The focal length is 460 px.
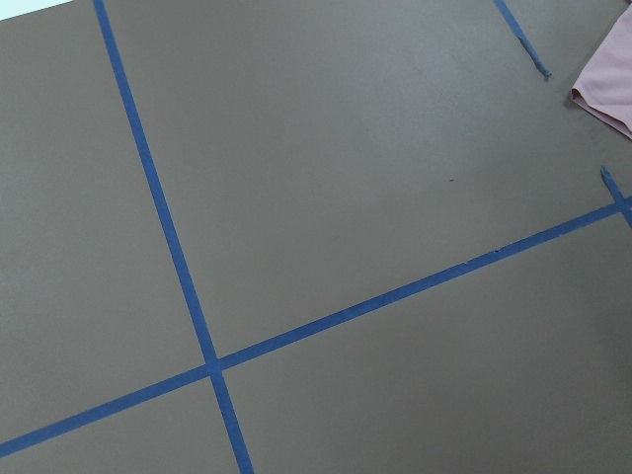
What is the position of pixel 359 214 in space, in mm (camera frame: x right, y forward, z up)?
(40, 418, 23)

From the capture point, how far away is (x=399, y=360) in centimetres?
38.3

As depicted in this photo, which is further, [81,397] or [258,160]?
[258,160]

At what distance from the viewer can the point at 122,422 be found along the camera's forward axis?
359mm

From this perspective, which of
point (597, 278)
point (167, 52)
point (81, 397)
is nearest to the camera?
point (81, 397)

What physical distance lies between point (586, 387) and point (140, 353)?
1.216 ft

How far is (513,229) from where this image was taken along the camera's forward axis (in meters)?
0.421

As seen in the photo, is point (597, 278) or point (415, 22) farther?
point (415, 22)

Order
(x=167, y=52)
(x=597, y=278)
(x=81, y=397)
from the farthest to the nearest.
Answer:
(x=167, y=52)
(x=597, y=278)
(x=81, y=397)

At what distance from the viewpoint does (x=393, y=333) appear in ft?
1.276

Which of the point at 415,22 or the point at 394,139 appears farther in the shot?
the point at 415,22

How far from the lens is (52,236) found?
0.399 m

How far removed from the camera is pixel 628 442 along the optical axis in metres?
0.372

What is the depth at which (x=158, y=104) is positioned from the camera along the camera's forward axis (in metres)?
0.441

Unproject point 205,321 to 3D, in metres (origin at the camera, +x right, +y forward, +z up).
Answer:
(-0.093, 0.385, -0.069)

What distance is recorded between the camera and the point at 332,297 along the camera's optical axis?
1.298 ft

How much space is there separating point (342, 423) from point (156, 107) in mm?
332

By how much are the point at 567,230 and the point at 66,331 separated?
0.447 metres

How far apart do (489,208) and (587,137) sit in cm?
13.2

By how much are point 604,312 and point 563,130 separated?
18.0 centimetres

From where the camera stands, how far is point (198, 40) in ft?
1.522

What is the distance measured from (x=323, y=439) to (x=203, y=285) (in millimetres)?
159

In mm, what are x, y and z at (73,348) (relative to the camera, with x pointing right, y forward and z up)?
(-198, 374, -88)
